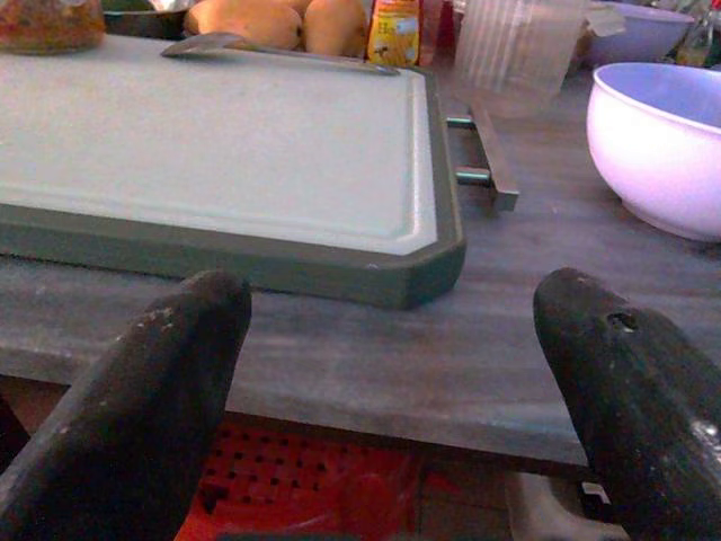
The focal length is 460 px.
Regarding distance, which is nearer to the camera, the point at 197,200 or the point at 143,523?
the point at 143,523

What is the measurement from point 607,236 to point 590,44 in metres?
0.409

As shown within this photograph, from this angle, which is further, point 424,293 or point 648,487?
point 424,293

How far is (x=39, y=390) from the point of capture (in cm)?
14.7

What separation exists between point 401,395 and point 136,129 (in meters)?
0.185

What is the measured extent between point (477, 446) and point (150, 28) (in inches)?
17.56

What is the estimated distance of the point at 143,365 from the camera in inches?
2.52

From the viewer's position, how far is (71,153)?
0.647ft

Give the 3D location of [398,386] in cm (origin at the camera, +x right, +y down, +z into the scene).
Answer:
(1.0, 3.7, 14.7)

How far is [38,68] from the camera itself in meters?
0.282

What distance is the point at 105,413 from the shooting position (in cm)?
5.8

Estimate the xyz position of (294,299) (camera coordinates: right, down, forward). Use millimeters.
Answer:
(-27, 10, 171)

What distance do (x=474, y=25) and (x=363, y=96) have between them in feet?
0.398

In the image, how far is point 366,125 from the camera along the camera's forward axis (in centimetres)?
26.5

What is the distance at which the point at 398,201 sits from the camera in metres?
0.198

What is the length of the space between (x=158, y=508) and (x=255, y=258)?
4.16 inches

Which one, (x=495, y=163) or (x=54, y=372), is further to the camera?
(x=495, y=163)

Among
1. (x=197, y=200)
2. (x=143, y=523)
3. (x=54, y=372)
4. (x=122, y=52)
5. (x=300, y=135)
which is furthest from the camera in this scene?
(x=122, y=52)

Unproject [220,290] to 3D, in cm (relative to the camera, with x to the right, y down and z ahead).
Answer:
(-2.8, 0.3, 8.7)

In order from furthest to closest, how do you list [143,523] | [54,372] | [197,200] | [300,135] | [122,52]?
1. [122,52]
2. [300,135]
3. [197,200]
4. [54,372]
5. [143,523]

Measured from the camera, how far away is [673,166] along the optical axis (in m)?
0.209

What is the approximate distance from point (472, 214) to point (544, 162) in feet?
0.317

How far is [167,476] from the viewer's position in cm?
6.6
